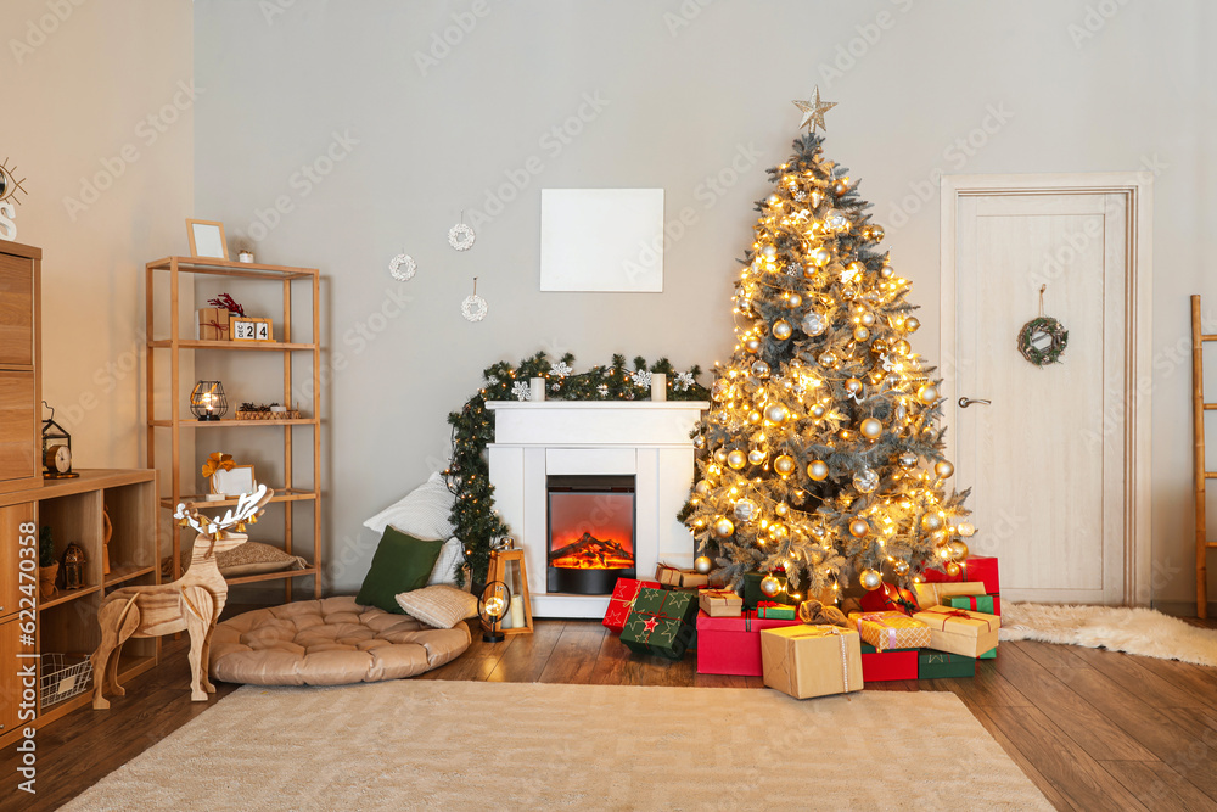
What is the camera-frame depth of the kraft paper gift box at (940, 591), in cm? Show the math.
Edges: (915, 599), (983, 582)
Physical size across the view ≈ 34.3 cm
Size in pixels = √((983 − 915)² + (599 − 582)²) = 70 px
Focal length ≈ 740 px
Depth = focal length × physical size ÷ size in pixels = 740 × 34.3 ÷ 70 = 362.6 cm
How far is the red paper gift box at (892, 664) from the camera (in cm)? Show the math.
Edges: (861, 661), (917, 661)
Physical size across the view ≈ 23.9 cm
Size in pixels = 917 − 861 = 56 px
Depth = focal length × physical size ÷ size in pixels = 740 × 23.9 ÷ 56 = 315.8 cm
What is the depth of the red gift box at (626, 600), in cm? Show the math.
Edges: (655, 581), (610, 630)
Physical size across the view ≈ 34.9 cm
Size in pixels = √((655 − 610)² + (630 − 581)²) = 67 px
Depth = focal length × physical size ÷ size in pixels = 740 × 34.9 ÷ 67 = 385.5 cm
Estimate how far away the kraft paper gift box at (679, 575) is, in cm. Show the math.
Edges: (655, 574), (708, 585)
Physical size across the view ≈ 27.9 cm
Size in pixels = √((708 − 655)² + (585 − 574)²) = 54 px
Depth = focal length × physical size ÷ size in pixels = 740 × 27.9 ÷ 54 = 382.3 cm
